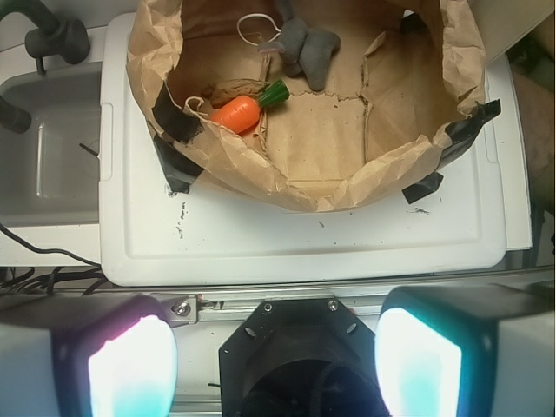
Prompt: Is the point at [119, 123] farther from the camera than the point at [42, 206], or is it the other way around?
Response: the point at [42, 206]

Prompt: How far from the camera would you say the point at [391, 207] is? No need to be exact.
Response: 283 mm

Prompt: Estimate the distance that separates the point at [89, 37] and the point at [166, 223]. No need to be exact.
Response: 247 mm

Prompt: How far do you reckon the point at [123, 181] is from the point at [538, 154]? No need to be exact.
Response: 448 mm

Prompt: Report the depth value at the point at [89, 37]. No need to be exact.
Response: 318 mm

